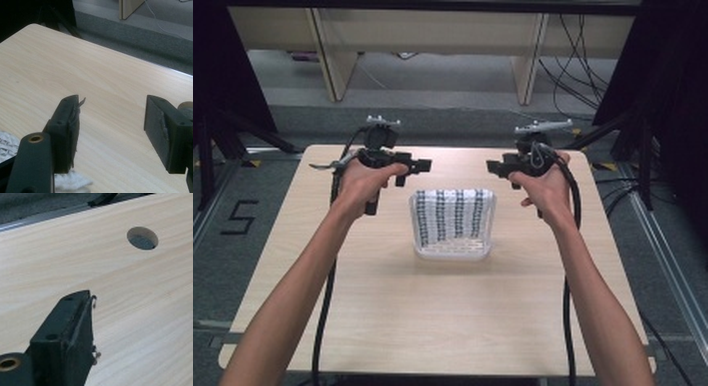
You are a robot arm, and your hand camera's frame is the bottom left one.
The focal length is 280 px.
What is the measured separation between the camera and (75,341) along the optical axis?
0.263ft

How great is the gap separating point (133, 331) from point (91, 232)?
0.540 ft

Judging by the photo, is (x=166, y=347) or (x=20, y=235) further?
(x=20, y=235)

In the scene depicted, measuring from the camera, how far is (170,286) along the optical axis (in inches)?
14.64

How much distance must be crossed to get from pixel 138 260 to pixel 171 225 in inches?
4.18

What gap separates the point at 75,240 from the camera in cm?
40.0

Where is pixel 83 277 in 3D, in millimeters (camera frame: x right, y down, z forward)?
(-15, -15, 363)

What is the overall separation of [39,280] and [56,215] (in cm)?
105.0

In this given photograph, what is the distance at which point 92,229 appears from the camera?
41.7 centimetres

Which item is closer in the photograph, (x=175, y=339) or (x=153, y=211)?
(x=175, y=339)

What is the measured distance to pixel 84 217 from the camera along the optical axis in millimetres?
431

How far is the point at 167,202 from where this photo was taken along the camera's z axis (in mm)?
484

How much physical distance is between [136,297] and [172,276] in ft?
0.225

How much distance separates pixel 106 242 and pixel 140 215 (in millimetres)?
90

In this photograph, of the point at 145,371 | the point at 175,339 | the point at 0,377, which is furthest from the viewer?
the point at 175,339

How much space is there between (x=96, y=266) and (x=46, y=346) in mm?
309

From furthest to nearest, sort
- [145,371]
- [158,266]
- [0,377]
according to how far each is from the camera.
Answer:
[158,266], [145,371], [0,377]

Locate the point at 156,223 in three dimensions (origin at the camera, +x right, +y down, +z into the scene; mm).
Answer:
(97, -107, 445)

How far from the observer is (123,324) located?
0.330 metres

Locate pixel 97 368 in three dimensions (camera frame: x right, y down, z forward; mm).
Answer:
(2, 82, 296)

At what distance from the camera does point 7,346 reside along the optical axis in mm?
300

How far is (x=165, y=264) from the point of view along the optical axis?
0.394 meters

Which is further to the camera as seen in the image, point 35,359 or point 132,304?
point 132,304
